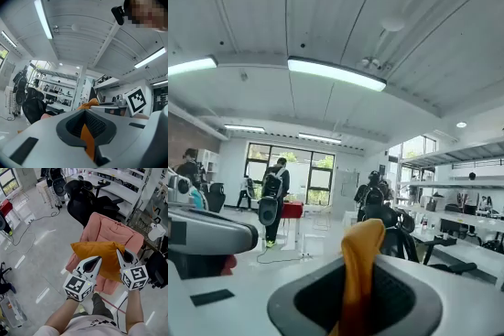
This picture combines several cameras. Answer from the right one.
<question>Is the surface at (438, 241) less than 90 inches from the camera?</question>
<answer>yes</answer>
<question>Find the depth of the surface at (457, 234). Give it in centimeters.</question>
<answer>From the lens, the surface at (457, 234) is about 155.1 centimeters away.</answer>
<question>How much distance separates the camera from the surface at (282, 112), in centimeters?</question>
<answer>The surface at (282, 112) lies at roughly 338.7 centimeters from the camera.</answer>
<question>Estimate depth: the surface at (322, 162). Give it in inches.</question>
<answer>The estimated depth of the surface at (322, 162) from the camera is 218.5 inches.</answer>
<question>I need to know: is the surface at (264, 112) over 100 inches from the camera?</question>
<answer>yes</answer>
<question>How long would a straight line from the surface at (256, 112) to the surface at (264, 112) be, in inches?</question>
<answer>The actual distance between the surface at (256, 112) and the surface at (264, 112) is close to 8.9 inches.</answer>
